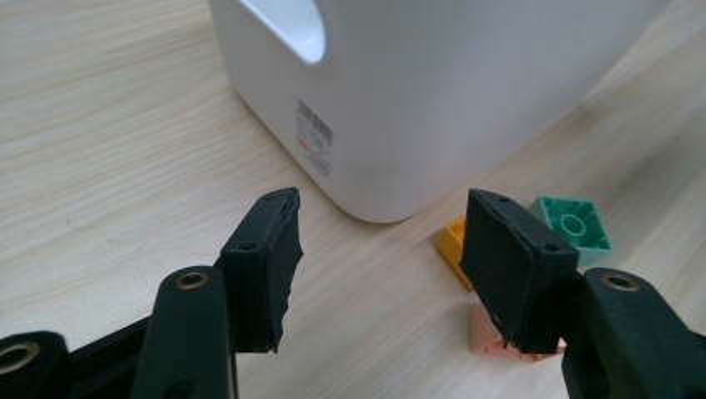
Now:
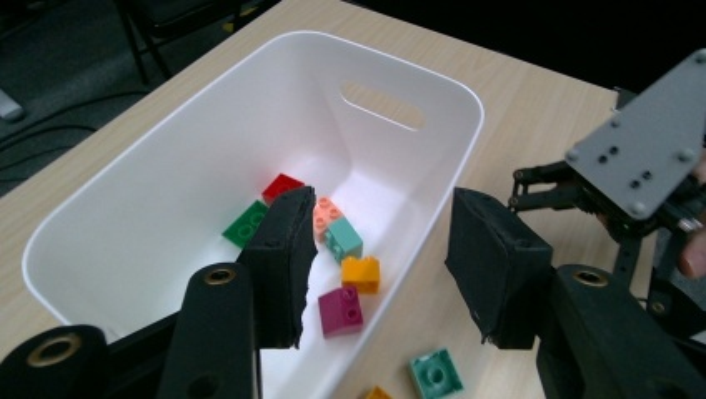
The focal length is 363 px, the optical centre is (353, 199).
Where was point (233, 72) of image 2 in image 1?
out of view
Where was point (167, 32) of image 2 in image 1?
out of view
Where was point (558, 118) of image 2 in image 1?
out of view
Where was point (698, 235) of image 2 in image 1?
out of view
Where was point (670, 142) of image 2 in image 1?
out of view
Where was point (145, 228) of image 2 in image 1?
out of view
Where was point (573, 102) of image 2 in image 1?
out of view
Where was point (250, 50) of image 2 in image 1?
out of view
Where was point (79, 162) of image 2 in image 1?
out of view
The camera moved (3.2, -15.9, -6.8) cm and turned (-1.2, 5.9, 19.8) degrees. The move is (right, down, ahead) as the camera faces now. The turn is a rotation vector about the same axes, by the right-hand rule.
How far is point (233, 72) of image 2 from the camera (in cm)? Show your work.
In image 1: out of view, so can't triangulate
Depth ≈ 27.0 cm
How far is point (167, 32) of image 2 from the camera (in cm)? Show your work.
In image 1: out of view, so can't triangulate
Depth ≈ 101.7 cm
